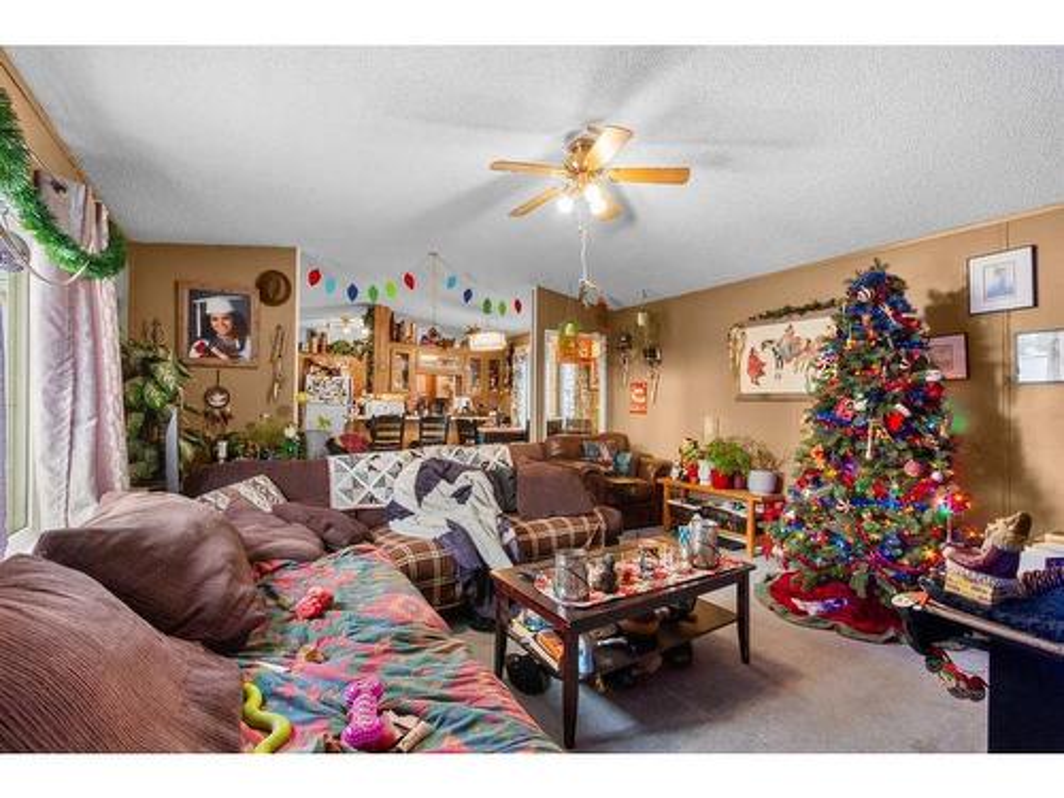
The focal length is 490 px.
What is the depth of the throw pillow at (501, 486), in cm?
351.2
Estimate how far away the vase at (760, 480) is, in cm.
395.9
